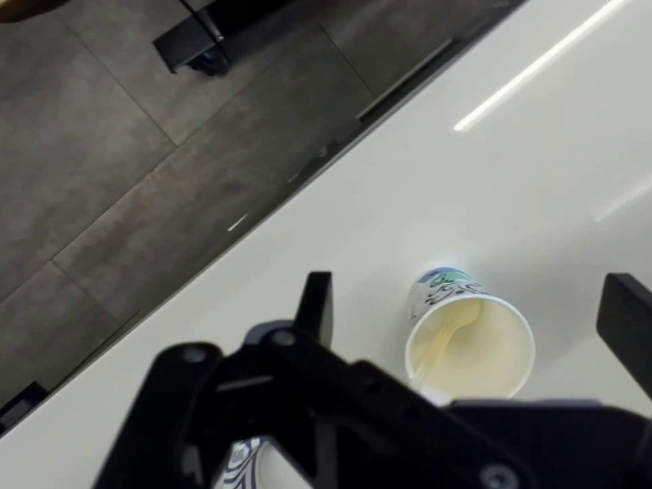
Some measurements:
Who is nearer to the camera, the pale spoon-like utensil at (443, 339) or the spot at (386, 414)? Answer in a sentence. The spot at (386, 414) is closest.
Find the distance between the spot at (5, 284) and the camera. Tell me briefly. Roughly 137.8 cm from the viewpoint.
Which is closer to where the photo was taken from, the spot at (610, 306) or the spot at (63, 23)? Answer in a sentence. The spot at (610, 306) is in front.
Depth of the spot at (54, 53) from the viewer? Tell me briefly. 120.7 cm from the camera.
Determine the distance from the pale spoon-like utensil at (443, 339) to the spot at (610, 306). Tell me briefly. Roughly 26.7 cm in a straight line.
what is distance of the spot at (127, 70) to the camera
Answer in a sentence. It's about 120.7 cm away.
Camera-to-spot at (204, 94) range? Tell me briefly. Roughly 120.9 cm from the viewpoint.
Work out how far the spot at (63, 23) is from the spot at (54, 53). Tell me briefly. Close to 7.2 cm.
